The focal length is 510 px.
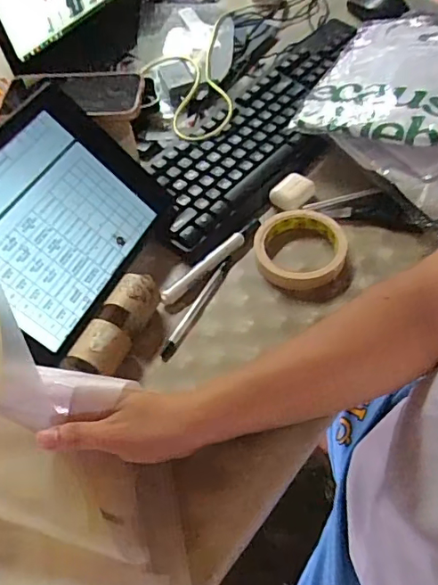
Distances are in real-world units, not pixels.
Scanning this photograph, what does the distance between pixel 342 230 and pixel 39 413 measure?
1.174 ft

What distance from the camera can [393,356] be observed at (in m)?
0.398

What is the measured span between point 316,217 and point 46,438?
1.206 feet

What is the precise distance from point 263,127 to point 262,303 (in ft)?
0.811

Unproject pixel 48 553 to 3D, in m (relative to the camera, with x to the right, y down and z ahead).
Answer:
(-0.129, 0.196, 0.372)

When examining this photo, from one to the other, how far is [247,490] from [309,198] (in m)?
0.337

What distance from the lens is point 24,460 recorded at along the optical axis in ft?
1.186

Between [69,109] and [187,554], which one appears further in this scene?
[69,109]

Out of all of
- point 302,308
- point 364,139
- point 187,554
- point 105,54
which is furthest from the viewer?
point 105,54

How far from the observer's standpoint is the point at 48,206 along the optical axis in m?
0.482

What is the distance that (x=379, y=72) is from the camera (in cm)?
61.1

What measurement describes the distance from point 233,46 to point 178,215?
34.8cm

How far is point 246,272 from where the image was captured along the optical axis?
542 mm

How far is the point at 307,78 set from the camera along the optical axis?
2.263ft

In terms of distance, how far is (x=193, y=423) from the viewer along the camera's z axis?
0.365m

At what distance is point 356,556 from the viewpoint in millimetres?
512

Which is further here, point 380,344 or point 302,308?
point 302,308

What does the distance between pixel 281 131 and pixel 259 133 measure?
2.7 centimetres

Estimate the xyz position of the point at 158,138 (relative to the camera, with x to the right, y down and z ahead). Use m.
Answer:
(-0.075, -0.191, 0.660)

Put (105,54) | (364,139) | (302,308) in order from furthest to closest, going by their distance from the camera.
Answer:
(105,54) → (364,139) → (302,308)

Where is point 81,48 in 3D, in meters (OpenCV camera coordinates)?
(-0.202, -0.358, 0.792)

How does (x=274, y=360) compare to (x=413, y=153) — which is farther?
(x=413, y=153)

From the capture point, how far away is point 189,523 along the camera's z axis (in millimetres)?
385
